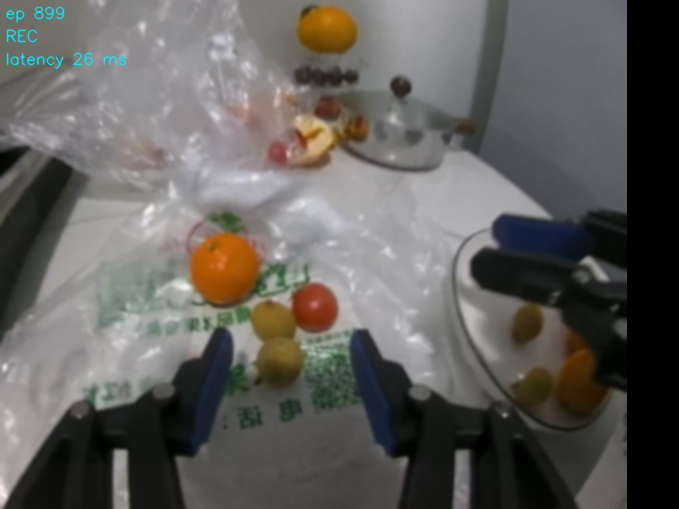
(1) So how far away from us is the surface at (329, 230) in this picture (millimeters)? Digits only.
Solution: 234
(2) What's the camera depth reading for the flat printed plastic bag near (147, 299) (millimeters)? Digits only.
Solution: 176
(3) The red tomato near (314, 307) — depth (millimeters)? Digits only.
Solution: 168
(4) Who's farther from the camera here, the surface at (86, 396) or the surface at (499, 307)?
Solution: surface at (499, 307)
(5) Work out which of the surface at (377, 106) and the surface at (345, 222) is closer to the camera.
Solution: surface at (345, 222)
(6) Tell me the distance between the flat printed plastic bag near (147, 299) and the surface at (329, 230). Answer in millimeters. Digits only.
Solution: 147
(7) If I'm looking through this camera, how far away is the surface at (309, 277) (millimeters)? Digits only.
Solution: 210
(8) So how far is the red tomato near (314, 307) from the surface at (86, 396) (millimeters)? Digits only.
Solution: 153
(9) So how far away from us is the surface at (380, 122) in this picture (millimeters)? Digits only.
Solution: 306
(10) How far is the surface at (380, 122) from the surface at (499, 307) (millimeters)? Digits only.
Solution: 231
